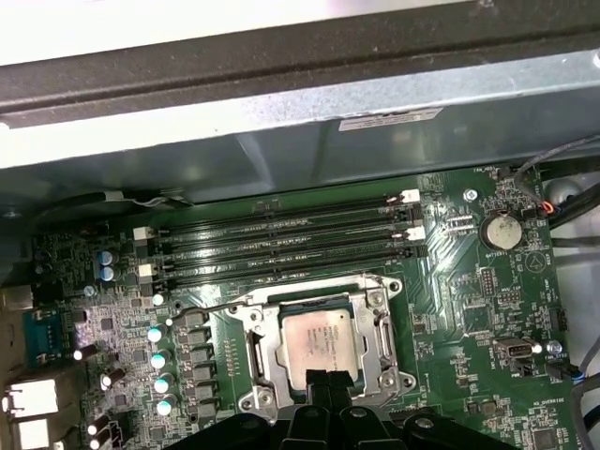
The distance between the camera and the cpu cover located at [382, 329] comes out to 20.8 cm.
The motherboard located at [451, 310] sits 21.5 cm from the camera.
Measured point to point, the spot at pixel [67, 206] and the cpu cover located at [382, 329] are 16.9 cm apart.
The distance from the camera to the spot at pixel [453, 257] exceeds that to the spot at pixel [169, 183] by 4.0 cm.
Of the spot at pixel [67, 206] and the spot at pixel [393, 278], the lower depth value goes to the spot at pixel [67, 206].
